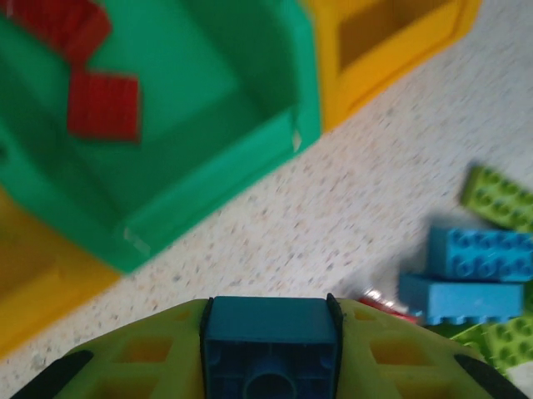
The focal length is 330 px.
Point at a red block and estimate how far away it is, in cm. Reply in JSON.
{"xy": [104, 101], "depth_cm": 16.2}
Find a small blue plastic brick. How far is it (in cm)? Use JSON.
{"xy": [454, 302], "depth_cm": 18.6}
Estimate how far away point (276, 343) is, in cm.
7.1
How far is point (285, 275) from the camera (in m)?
0.20
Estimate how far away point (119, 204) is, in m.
0.17
